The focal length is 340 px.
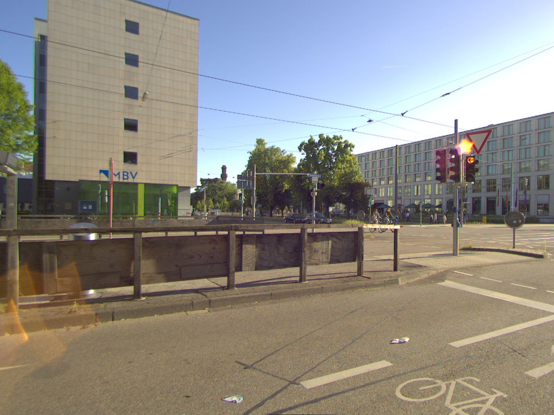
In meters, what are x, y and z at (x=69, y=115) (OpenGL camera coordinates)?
(-20.01, 8.58, -34.70)

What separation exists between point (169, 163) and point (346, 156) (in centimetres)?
3540

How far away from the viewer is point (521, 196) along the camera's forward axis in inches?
2701

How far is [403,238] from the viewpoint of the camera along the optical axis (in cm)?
1774

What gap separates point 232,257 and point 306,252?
149cm

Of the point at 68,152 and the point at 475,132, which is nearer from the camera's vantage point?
the point at 475,132

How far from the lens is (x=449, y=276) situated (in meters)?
7.44

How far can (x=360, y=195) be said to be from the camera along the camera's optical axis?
5872 centimetres

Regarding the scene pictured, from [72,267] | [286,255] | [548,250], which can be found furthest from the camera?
[548,250]

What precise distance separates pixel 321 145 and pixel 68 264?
2454 inches

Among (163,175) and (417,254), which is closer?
(417,254)

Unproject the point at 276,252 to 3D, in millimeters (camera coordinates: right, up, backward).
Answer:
(-4, -789, -6224)

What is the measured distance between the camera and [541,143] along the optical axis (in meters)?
71.2

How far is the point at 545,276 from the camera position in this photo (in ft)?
24.5

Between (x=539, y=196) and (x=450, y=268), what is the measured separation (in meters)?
82.5

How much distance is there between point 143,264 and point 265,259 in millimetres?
2014

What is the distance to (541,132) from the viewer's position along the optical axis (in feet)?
233

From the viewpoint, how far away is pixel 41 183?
45.4m

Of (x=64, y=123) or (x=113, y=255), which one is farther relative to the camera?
(x=64, y=123)

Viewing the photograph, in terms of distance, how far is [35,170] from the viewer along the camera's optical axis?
1774 inches

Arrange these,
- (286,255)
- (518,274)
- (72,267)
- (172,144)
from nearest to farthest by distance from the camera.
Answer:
(72,267), (286,255), (518,274), (172,144)

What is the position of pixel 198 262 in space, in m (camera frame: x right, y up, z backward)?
(-1.25, -0.85, -5.59)

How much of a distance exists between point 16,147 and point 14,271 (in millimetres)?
31016
